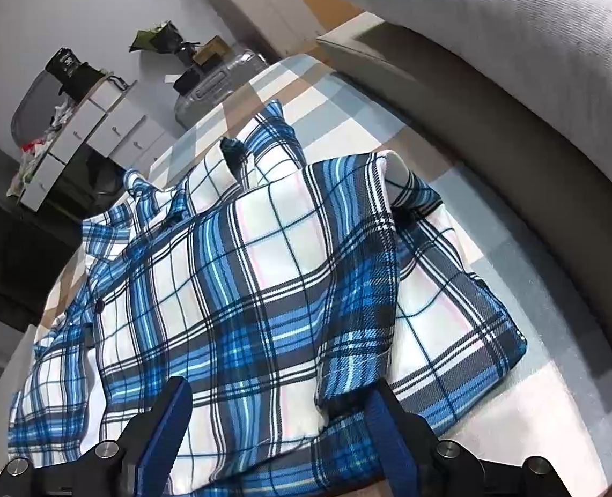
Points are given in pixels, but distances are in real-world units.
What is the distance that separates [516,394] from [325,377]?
8.6 cm

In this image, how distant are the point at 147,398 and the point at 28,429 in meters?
0.19

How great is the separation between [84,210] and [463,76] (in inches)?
82.80

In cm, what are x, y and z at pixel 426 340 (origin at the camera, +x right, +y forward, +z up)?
(4.9, 12.2, -3.5)

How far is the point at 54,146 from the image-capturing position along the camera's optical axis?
4.091ft

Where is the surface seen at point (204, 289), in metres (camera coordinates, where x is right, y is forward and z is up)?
(-0.056, 0.175, -0.022)

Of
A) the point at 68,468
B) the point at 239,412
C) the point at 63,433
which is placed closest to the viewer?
the point at 68,468

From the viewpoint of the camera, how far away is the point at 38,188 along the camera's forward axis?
1.32 m

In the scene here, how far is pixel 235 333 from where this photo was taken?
0.529 feet

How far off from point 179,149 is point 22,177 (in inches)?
61.57

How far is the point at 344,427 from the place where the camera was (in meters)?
0.12

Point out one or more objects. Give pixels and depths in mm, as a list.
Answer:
- blue plaid shirt [248,300]: 161 mm
- folded-in sleeve [361,300]: 118 mm

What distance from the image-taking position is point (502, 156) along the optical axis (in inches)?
5.46

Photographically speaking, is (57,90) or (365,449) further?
(57,90)

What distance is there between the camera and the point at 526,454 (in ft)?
0.30

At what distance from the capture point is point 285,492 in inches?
4.48

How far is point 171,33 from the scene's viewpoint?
1325 mm

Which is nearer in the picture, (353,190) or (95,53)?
(353,190)
